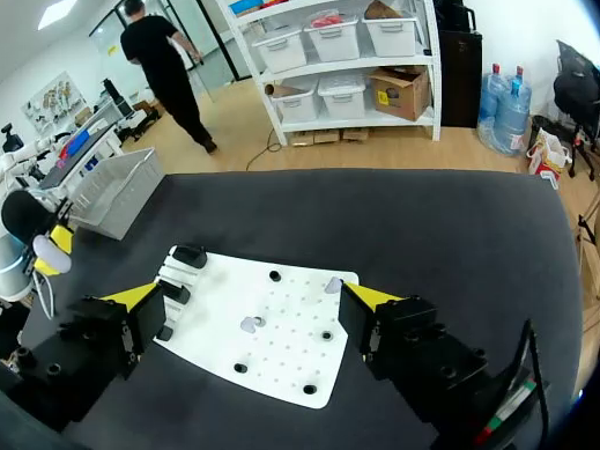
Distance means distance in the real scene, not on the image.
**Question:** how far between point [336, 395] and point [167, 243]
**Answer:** 0.367 metres.

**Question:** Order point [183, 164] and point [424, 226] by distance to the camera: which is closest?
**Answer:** Point [424, 226].

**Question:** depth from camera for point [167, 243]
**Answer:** 0.395 metres.

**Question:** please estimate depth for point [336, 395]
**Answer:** 0.205 metres.

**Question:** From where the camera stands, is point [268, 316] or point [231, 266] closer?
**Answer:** Point [268, 316].

